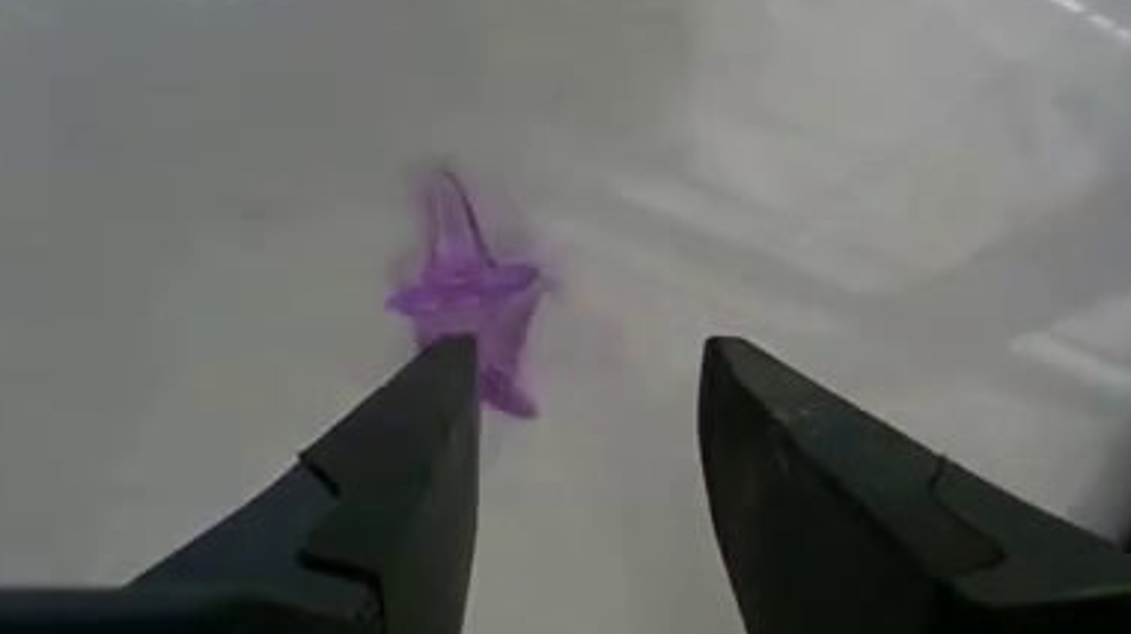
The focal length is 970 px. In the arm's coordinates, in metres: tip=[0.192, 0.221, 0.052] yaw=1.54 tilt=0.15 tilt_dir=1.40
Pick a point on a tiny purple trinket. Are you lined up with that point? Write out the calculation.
Tiny purple trinket: pixel (471, 293)
Spot straight below the gripper: (539, 232)
Offset right in the picture ~ -0.011 m
Offset up in the picture ~ -0.009 m
Picture right, in the arm's axes = (cos(yaw), sin(yaw)) = (cos(1.54), sin(1.54)) = (0.031, 1.000)
Picture up, in the arm's axes = (-sin(yaw), cos(yaw)) = (-1.000, 0.031)
Move = offset right * picture right + offset up * picture up = -0.011 * (0.031, 1.000) + (-0.009) * (-1.000, 0.031) = (0.009, -0.011) m
New position = tip + move = (0.192, 0.221) + (0.009, -0.011) = (0.201, 0.210) m
Distance to move = sqrt(0.009**2 + (-0.011)**2) = 0.014 m
Lined up (within 0.02 m)? 0.014 < 0.02, so yes
